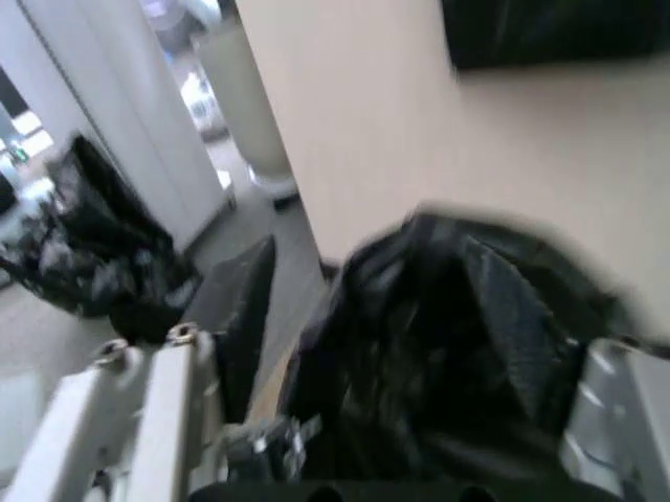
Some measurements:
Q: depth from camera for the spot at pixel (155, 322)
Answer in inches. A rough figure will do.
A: 37 in
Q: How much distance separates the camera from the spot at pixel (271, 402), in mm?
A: 760 mm
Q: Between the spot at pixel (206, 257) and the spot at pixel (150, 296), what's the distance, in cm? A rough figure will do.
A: 34 cm
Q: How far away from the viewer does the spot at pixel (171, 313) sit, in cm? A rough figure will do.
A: 94 cm
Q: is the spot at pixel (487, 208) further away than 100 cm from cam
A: Nope
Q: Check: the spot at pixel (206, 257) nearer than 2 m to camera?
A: Yep
